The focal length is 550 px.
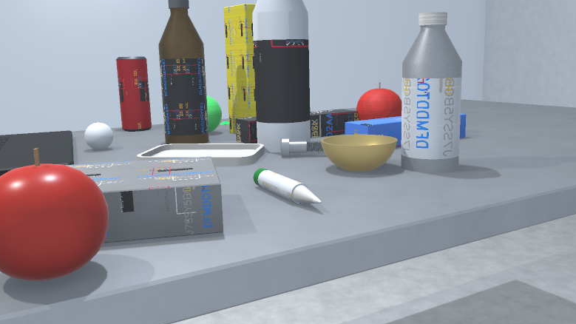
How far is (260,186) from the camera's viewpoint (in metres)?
0.539

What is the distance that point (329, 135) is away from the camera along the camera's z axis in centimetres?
88.5

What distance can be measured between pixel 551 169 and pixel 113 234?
459 mm

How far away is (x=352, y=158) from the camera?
588 millimetres

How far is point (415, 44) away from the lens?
0.591 m

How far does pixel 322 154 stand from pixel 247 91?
22.4 cm

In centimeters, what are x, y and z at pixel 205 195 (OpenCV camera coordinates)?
(-6.1, 2.5, 40.1)

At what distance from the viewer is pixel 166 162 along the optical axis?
49.0 cm

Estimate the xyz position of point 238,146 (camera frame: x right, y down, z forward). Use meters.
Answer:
(-0.069, -0.022, 0.758)

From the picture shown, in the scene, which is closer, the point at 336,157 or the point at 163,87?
the point at 336,157

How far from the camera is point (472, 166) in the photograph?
621 millimetres

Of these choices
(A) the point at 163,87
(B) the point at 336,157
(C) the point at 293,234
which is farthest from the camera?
(A) the point at 163,87

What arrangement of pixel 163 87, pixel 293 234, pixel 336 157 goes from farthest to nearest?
pixel 163 87, pixel 336 157, pixel 293 234

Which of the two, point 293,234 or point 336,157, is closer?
point 293,234

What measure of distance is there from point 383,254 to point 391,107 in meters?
0.507

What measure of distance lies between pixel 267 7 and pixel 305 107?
141 millimetres

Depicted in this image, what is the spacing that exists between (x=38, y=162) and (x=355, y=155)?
340 millimetres

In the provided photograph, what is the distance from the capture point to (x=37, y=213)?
0.299 meters

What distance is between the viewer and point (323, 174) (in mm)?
596

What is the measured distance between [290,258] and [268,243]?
23 millimetres

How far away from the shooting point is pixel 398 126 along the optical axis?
751mm

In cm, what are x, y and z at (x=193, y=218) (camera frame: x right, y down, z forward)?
(-6.9, 4.2, 40.2)
